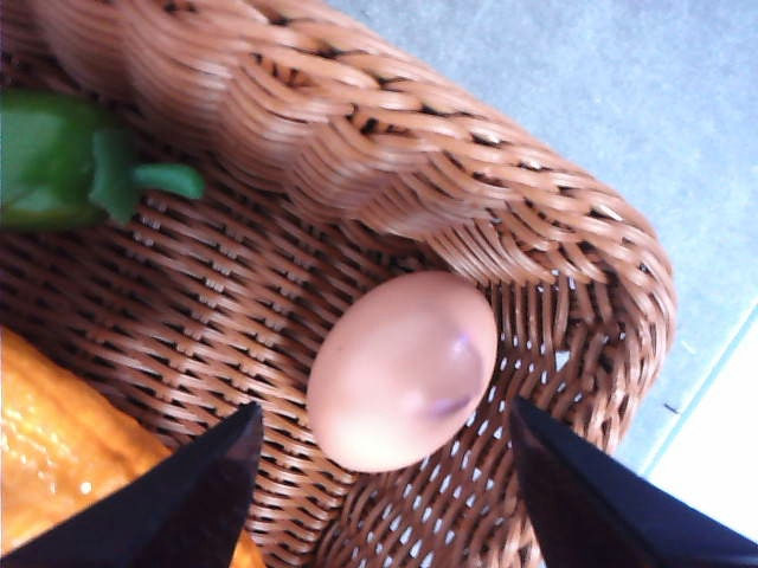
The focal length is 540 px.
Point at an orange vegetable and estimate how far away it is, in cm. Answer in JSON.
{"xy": [71, 462], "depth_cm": 12.3}
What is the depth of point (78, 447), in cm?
12.4
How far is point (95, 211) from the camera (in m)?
0.118
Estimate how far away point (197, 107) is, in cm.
12.6
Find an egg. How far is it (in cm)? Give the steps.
Pixel: (403, 369)
Edges: (331, 459), (472, 284)
Size in pixels = √((472 - 331)² + (459 - 284)²) = 225 px
Physical size ≈ 5.9 cm
Depth = focal length · physical size / size in pixels = 540 · 5.9 / 225 = 14.2 cm
